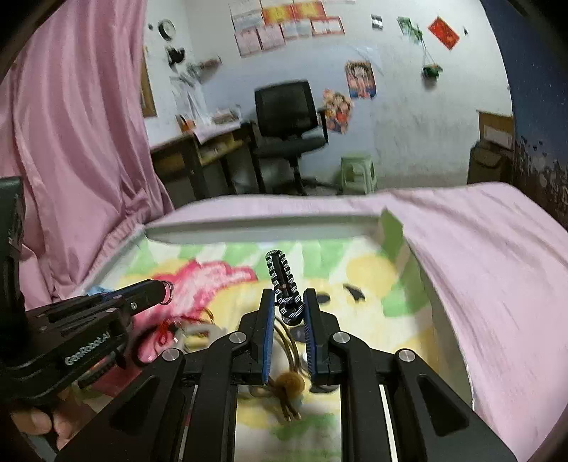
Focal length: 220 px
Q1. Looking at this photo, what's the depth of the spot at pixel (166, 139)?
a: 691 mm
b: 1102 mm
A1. b: 1102 mm

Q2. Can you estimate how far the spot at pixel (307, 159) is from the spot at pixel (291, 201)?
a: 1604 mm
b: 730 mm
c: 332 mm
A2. a: 1604 mm

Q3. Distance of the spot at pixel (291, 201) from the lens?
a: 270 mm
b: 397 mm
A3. b: 397 mm

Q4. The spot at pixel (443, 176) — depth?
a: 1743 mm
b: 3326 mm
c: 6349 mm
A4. a: 1743 mm

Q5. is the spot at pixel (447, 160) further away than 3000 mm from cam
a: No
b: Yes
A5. a: No

